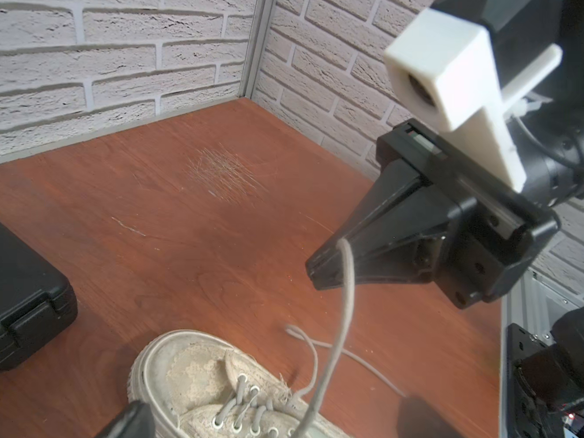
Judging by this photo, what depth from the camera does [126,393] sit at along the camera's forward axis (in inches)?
10.11

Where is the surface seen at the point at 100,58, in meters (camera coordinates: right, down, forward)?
(-0.304, -0.236, 0.472)

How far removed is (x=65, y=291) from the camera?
0.801ft

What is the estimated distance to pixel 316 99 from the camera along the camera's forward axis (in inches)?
29.36

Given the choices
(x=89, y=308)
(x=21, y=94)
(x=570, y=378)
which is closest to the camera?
(x=89, y=308)

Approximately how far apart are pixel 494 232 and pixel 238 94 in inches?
29.97

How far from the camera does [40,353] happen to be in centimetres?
25.5

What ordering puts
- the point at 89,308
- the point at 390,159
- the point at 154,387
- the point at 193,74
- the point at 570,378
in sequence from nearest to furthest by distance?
the point at 390,159
the point at 154,387
the point at 89,308
the point at 570,378
the point at 193,74

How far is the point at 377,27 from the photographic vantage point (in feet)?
2.056

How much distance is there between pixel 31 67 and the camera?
1.314 ft

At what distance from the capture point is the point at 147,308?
0.318 metres

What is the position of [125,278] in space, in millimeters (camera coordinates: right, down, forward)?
(-196, 65, 334)

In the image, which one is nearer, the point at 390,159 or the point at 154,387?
the point at 390,159

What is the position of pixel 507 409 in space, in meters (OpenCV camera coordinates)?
(0.284, 0.236, 0.389)

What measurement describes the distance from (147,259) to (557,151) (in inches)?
15.28

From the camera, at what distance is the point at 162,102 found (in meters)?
0.615

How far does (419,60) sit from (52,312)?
307mm

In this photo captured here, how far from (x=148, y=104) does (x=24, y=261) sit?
0.421 m

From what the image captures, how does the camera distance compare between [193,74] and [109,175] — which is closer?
[109,175]

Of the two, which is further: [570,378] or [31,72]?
[31,72]

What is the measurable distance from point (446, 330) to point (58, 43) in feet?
2.233

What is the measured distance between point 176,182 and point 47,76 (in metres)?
0.220

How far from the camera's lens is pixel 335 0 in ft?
2.125
